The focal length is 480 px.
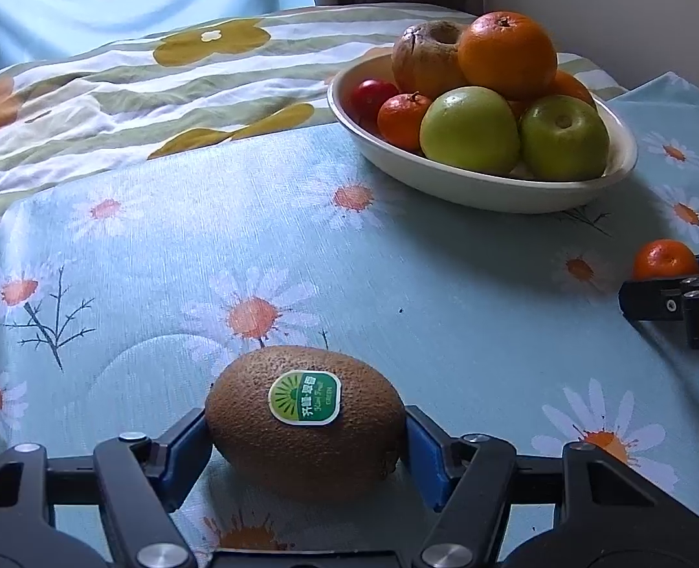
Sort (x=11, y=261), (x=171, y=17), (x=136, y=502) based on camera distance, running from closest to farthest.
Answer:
(x=136, y=502) < (x=11, y=261) < (x=171, y=17)

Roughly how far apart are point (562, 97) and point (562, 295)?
10.5 cm

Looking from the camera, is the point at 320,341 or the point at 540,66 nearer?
the point at 320,341

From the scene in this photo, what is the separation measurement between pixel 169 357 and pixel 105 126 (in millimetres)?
712

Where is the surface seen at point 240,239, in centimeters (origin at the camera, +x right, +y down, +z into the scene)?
(-5.4, -2.3, 23.6)

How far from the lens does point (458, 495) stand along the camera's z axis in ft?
0.261

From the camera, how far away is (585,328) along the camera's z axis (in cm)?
19.9

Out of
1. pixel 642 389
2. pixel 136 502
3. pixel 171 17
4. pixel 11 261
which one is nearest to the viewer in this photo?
pixel 136 502

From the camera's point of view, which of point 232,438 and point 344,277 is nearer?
point 232,438

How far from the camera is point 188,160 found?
0.290 metres

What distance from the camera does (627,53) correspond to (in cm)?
92.6

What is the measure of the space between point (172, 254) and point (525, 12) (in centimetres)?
139.5

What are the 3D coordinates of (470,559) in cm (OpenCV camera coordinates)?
(1.8, 3.9, 6.0)

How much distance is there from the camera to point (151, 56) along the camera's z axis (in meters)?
0.910

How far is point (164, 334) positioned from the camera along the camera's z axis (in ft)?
0.634

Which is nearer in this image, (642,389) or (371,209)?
(642,389)

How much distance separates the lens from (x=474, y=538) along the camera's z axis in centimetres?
6.6

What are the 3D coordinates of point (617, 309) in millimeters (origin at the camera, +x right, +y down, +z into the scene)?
(129, 11, 206)

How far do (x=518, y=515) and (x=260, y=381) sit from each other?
0.309 ft

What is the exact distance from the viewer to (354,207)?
25.4cm

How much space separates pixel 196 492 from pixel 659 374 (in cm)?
19.6

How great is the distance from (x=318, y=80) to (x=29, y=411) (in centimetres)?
77.8

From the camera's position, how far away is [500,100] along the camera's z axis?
0.231m
